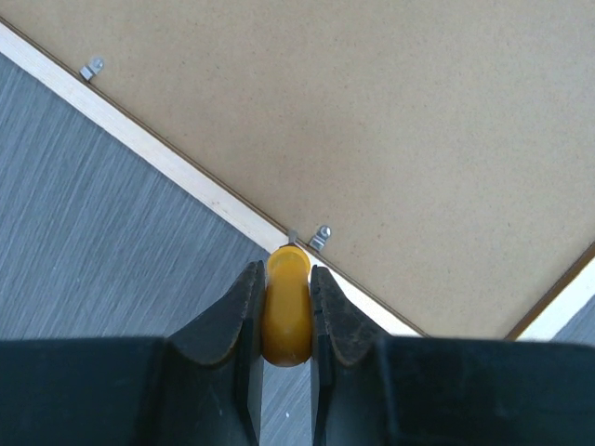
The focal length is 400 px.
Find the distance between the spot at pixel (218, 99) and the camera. I'd estimate 23.8 cm.
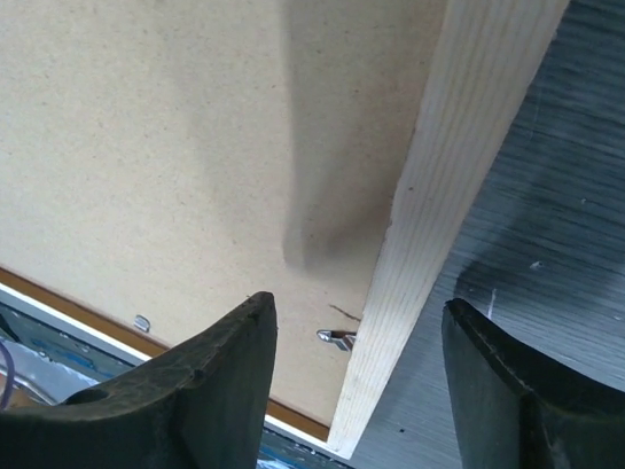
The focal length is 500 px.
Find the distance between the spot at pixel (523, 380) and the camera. I'd estimate 7.9 cm.
